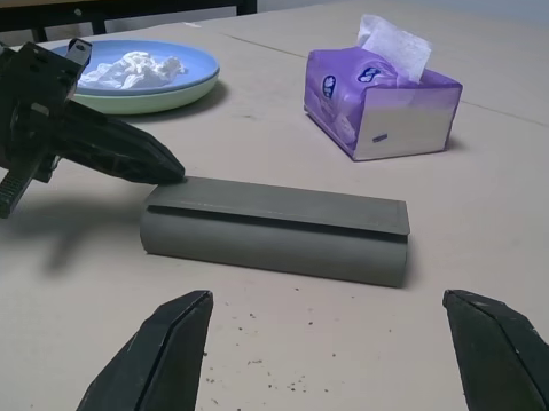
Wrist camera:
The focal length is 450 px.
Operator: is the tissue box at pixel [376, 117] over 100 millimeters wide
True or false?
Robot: False
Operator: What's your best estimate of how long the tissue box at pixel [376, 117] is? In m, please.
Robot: Approx. 0.145 meters
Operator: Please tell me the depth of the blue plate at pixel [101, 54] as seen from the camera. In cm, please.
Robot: Approx. 54.1 centimeters
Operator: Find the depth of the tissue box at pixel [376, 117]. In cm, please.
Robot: Approx. 37.0 centimeters
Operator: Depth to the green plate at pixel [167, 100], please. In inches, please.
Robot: Approx. 17.3 inches
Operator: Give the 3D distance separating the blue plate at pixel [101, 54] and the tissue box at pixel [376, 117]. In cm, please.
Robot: Approx. 36.7 centimeters
